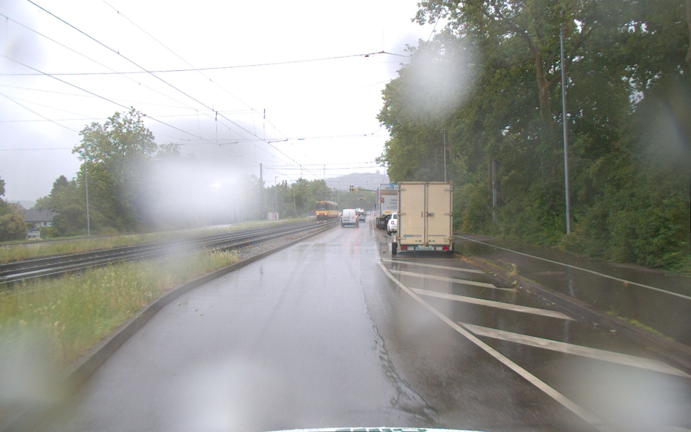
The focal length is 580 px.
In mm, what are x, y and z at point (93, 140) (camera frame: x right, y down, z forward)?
(-30215, -8078, 68000)

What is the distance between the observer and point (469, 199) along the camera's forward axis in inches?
1631

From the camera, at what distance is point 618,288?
12.1 meters

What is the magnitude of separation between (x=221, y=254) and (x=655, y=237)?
34.8 feet

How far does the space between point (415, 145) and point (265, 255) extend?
2078 inches

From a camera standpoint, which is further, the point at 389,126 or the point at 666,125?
the point at 389,126

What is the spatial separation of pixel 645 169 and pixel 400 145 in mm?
63554

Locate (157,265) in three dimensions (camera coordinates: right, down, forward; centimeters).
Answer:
(-388, 101, 1163)

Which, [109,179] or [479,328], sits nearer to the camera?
[479,328]

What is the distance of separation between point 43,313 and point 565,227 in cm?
2009

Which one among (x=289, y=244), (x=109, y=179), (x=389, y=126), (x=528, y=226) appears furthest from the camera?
(x=389, y=126)

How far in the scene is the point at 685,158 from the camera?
1180 cm

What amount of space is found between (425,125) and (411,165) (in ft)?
79.7

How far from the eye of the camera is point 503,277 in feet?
45.4

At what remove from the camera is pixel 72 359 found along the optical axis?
5425 mm

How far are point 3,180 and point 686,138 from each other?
66711 mm

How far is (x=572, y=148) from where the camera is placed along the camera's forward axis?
2423 cm

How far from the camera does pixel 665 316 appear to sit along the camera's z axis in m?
11.8

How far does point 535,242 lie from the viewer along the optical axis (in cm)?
2327

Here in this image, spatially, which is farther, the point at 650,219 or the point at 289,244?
the point at 289,244

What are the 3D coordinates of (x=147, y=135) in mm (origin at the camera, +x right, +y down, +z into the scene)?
(-24646, -8828, 70162)

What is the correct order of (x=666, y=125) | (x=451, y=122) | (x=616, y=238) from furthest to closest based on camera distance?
(x=451, y=122), (x=616, y=238), (x=666, y=125)

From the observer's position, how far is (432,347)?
20.1 m
